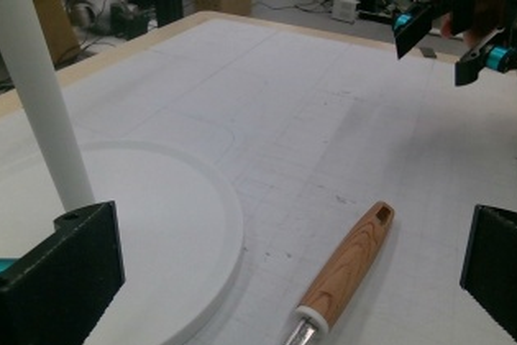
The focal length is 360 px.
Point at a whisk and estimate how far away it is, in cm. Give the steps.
Pixel: (335, 283)
Edge pixels: (305, 292), (341, 315)
Span in the image = sqrt((341 - 305)^2 + (315 - 292)^2) = 43 px
Real span: about 2.3 cm
Distance from the camera = focal length * real span / span in the image = 360 * 2.3 / 43 = 19.3 cm
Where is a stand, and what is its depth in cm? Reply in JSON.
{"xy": [40, 107], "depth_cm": 17.4}
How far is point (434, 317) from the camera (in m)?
0.21
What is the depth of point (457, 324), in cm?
20.6
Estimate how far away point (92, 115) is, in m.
0.37
